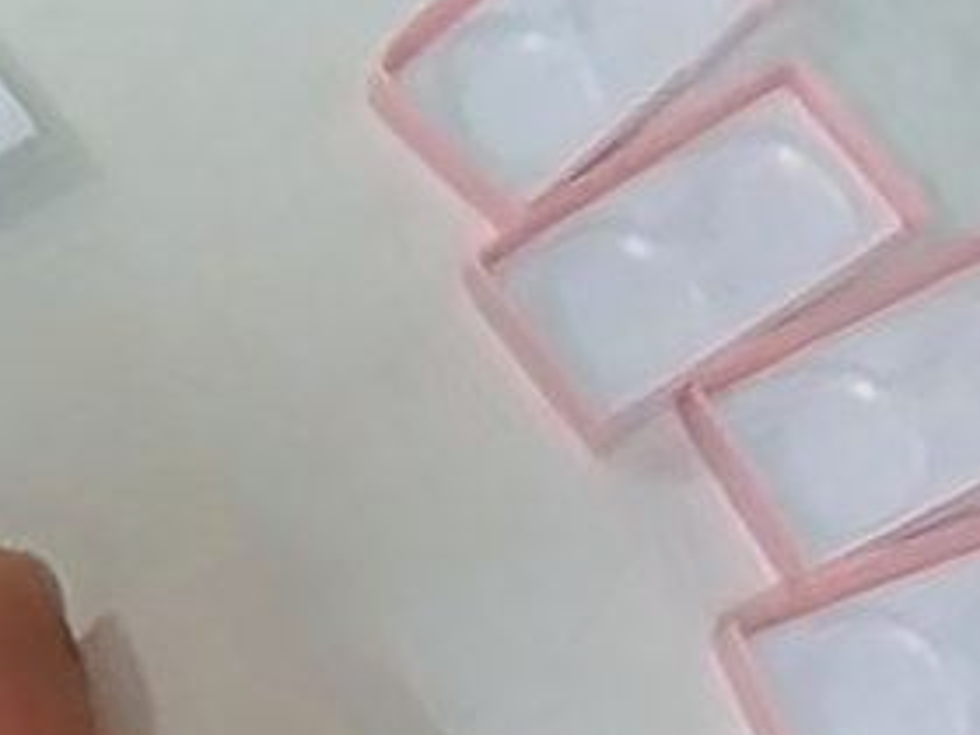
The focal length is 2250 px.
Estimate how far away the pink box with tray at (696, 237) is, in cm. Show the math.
Edge pixels: (520, 366), (856, 128)
True size ~ 14.3 cm
Size in the image = sqrt((856 - 520)**2 + (366 - 128)**2) = 412 px
Distance = focal length * true size / size in the image = 2250 * 14.3 / 412 = 78.1 cm
